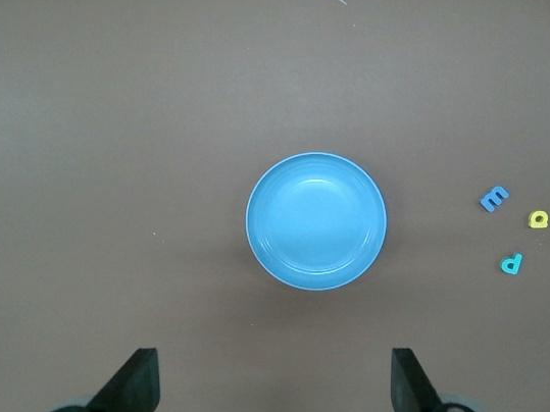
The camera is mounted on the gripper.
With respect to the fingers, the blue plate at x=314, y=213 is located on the right.
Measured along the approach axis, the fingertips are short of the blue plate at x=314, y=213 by 41cm.
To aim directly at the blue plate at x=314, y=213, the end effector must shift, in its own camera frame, up.
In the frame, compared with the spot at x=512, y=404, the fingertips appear higher.
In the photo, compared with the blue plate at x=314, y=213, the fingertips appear lower.
